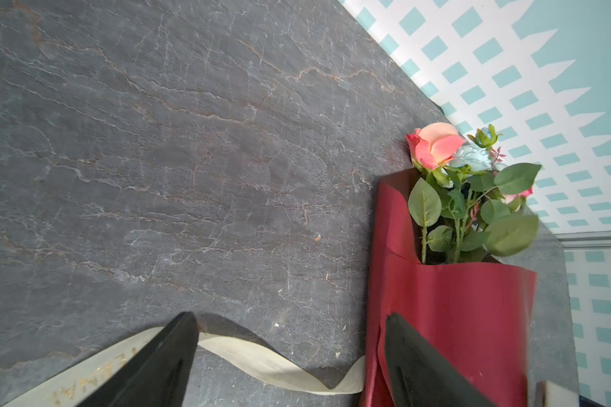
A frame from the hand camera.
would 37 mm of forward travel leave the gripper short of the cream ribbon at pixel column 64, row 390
no
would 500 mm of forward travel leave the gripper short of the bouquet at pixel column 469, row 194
no
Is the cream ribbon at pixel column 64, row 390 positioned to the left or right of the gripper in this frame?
My answer: left.
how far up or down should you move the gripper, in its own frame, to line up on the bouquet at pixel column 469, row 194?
The up/down move of the end effector in its own frame that lines it up with the bouquet at pixel column 469, row 194 is 6.4 cm down.
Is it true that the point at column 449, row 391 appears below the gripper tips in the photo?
Yes.
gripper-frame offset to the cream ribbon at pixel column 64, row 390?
It's 14.0 cm left, 7.8 cm down and 1.7 cm forward.
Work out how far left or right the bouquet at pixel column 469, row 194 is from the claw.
I'd say 27.6 cm right.
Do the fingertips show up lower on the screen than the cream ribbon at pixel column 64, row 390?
No.
